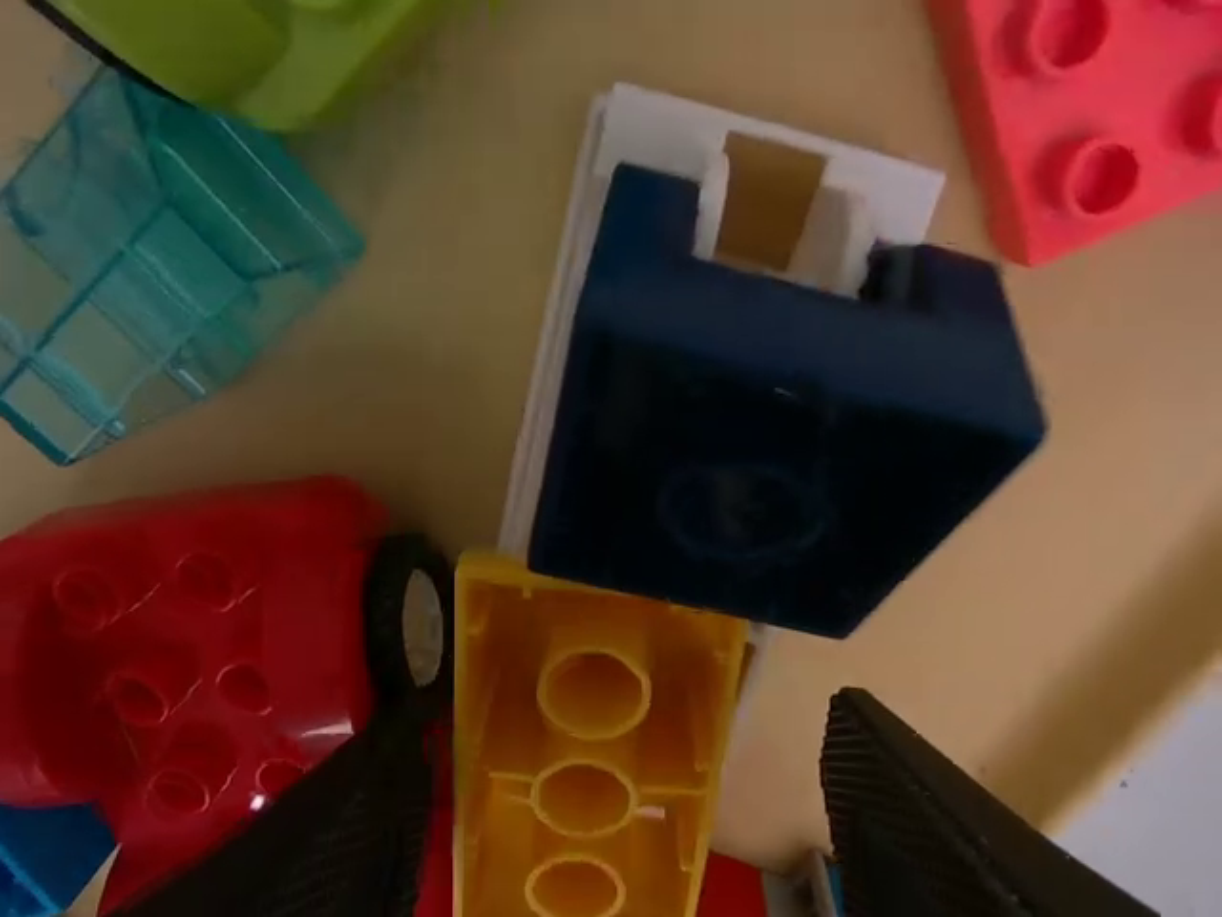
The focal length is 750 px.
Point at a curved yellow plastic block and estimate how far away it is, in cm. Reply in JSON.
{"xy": [592, 692], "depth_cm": 8.7}
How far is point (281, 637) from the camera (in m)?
0.093
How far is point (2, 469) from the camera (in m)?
0.115
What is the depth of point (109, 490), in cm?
11.5
